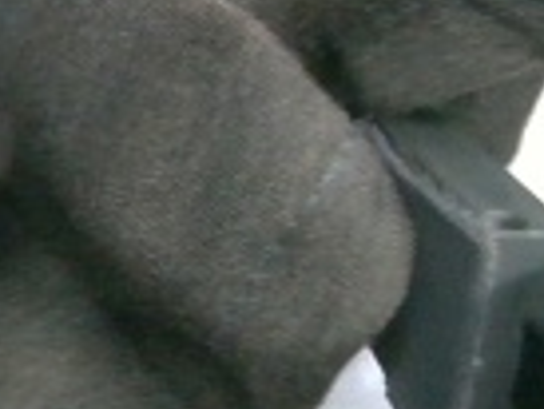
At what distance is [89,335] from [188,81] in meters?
0.031

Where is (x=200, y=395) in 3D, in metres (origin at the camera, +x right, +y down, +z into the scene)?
(-0.008, 0.020, 0.093)

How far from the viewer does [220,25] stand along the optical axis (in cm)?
8.1

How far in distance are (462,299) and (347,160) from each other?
15mm

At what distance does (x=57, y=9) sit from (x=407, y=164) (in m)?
0.038

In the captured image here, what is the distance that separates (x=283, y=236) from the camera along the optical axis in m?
0.083

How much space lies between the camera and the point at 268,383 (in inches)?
3.45

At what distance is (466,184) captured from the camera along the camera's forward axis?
3.34 inches

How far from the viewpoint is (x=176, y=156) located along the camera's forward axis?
0.084m

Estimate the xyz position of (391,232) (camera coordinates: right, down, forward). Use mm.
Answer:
(10, 2, 85)

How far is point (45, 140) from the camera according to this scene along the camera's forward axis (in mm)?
87

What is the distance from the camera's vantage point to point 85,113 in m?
0.084

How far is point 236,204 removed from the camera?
84 millimetres

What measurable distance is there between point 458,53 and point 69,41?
3.9 cm

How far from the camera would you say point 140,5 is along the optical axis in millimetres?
81

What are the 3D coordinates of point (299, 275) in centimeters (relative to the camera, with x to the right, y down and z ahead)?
(0.2, 0.6, 8.4)
